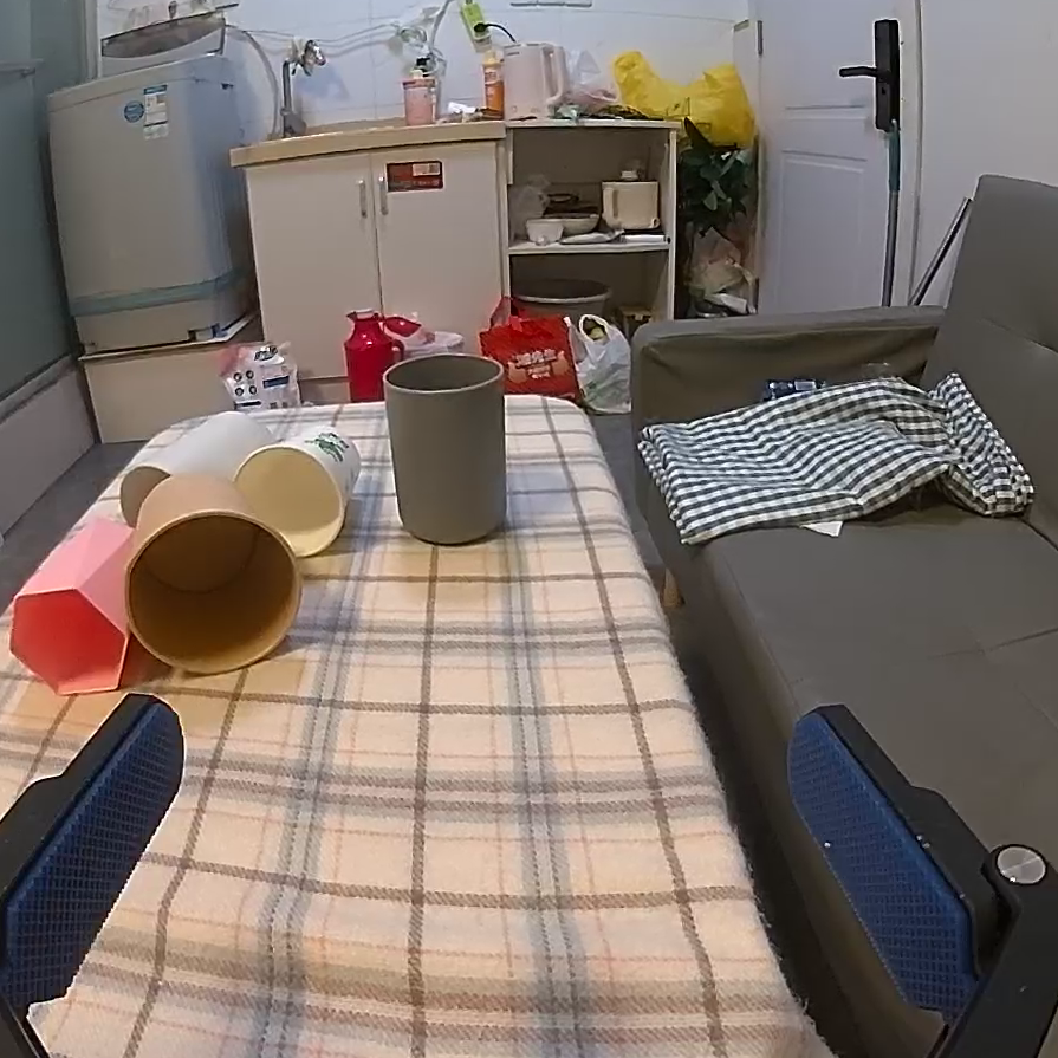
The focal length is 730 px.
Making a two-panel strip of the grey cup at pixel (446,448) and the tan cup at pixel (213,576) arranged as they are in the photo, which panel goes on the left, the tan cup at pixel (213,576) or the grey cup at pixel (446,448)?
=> The tan cup
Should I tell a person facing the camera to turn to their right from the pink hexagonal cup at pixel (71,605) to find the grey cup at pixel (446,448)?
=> No
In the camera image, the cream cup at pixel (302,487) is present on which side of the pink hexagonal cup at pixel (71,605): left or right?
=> Right
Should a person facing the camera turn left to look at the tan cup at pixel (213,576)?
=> No
